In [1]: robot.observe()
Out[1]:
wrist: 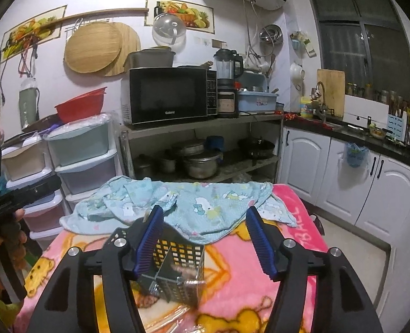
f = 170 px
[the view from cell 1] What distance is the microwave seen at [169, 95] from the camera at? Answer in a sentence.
The microwave seen at [169, 95] lies at roughly 28.4 inches from the camera.
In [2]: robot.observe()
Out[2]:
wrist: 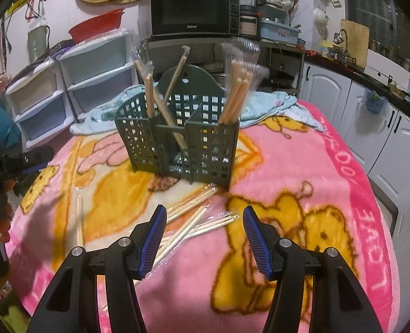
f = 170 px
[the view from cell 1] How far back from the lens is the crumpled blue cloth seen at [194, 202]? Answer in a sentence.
The image puts the crumpled blue cloth seen at [194, 202] at a depth of 19.9 inches.
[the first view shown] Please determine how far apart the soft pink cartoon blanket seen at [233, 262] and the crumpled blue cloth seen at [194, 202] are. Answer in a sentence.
The soft pink cartoon blanket seen at [233, 262] and the crumpled blue cloth seen at [194, 202] sit about 8.9 inches from each other.
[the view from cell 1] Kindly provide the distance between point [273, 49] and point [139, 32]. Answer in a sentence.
A string stretched from point [273, 49] to point [139, 32] would measure 46.7 inches.
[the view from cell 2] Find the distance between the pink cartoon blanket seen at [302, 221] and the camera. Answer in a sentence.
The pink cartoon blanket seen at [302, 221] appears at a camera distance of 8.0 inches.
